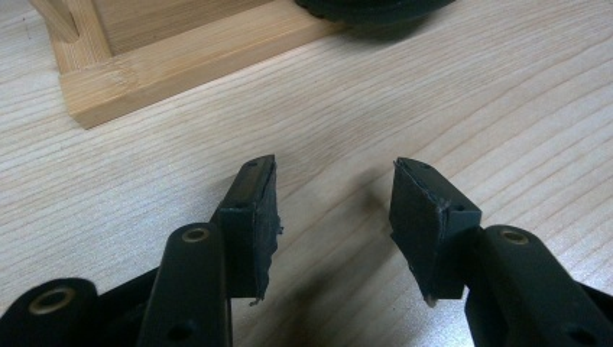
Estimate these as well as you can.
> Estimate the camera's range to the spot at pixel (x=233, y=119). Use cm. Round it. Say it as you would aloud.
Twelve centimetres.
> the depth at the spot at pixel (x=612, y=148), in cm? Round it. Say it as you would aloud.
Twelve centimetres.
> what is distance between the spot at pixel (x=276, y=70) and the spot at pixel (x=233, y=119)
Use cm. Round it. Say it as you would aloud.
Three centimetres.
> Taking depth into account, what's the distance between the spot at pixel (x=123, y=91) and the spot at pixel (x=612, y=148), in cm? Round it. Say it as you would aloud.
Nineteen centimetres.
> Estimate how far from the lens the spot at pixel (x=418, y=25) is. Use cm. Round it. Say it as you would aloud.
Fifteen centimetres.
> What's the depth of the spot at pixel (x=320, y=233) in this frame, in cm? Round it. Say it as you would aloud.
Eleven centimetres.
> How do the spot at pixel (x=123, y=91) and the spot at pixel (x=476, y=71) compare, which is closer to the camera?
The spot at pixel (x=123, y=91).
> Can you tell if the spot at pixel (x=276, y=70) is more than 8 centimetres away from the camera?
Yes.
